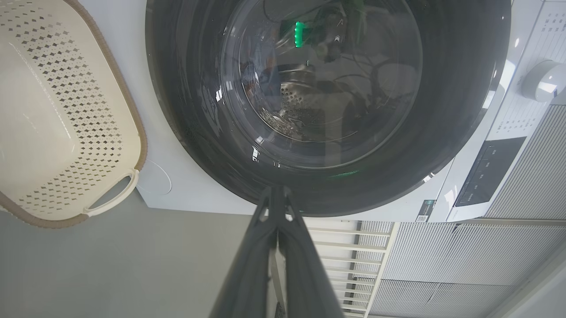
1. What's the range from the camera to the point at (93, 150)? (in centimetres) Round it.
The point at (93, 150) sits about 41 centimetres away.
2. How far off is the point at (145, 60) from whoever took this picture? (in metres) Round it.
The depth is 0.34 metres.
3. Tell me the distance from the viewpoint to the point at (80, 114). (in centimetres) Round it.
It's about 38 centimetres away.
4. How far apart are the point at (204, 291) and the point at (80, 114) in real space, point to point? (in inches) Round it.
Close to 31 inches.
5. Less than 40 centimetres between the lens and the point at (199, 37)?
yep
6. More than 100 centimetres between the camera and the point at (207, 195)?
nope
